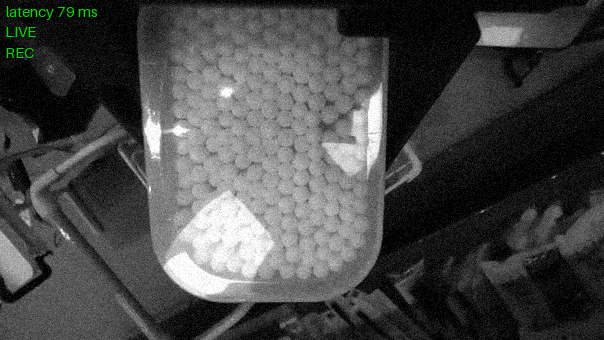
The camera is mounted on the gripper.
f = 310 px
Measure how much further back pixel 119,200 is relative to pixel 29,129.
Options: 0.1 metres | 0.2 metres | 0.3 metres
0.3 metres
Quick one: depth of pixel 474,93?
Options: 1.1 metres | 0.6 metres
1.1 metres
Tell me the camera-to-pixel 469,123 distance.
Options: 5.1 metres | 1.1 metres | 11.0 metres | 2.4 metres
1.1 metres
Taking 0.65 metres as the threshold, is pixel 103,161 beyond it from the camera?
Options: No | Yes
Yes
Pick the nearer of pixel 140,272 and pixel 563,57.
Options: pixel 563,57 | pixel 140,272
pixel 563,57
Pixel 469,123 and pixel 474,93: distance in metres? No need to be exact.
0.1 metres.
